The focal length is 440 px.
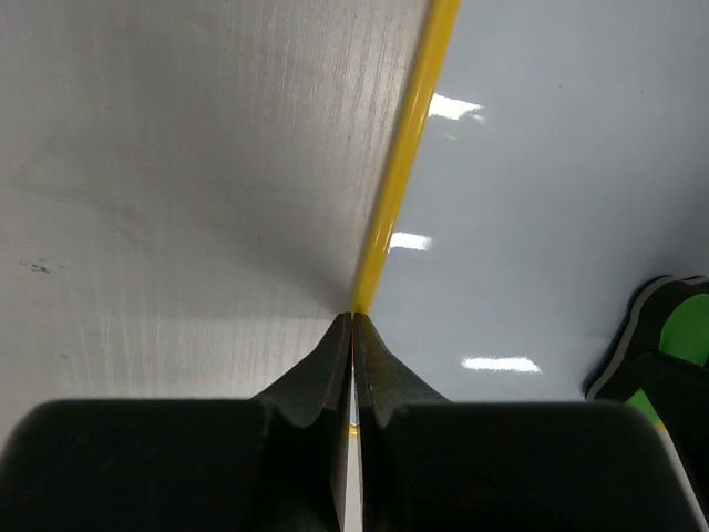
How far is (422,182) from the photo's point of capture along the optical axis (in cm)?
13.3

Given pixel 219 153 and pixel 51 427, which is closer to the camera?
pixel 51 427

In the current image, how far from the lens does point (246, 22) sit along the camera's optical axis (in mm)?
103

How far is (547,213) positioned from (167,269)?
125 mm

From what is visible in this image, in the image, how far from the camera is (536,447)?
0.031 m

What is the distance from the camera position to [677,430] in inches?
6.22

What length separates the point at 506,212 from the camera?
144 mm

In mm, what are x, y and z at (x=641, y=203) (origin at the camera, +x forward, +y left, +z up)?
(153, -101, 25)

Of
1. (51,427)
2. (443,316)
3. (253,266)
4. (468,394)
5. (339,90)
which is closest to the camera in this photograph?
(51,427)

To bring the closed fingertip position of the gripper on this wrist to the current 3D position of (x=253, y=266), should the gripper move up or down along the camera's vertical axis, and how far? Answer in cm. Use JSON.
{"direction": "up", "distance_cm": 1.9}

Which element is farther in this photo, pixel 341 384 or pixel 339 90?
pixel 339 90

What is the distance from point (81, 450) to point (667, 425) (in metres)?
0.195

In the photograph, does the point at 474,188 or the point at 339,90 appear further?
the point at 474,188

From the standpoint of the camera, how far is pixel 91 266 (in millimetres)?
127

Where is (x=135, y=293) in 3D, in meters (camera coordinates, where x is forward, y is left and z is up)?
(0.134, 0.068, -0.006)

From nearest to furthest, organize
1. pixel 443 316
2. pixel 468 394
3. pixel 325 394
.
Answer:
pixel 325 394
pixel 443 316
pixel 468 394

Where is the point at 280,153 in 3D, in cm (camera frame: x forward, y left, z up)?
(12.1, 2.1, 3.3)

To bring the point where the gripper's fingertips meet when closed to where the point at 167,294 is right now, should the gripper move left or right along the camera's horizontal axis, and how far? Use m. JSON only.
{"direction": "left", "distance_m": 0.058}

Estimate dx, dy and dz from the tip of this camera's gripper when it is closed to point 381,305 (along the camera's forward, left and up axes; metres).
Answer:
(0.004, -0.010, 0.006)

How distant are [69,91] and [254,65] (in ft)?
0.146

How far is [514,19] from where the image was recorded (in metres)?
0.114

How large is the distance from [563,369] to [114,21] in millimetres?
200

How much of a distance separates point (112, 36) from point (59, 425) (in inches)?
3.98

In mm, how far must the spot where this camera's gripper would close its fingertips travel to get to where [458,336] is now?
46

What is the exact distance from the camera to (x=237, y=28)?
4.08 inches

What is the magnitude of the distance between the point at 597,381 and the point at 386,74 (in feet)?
0.531

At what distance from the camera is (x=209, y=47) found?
105mm
